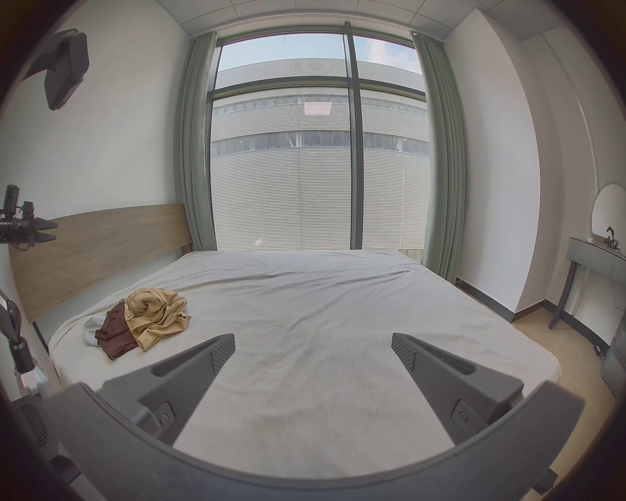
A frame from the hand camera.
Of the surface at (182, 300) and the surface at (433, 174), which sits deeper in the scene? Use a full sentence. Of the surface at (182, 300) and the surface at (433, 174), the more distant from the viewpoint is the surface at (433, 174).
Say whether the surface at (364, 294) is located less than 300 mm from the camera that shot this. no
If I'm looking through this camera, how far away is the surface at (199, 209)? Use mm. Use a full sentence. Looking through the camera, the surface at (199, 209) is about 1343 mm away.
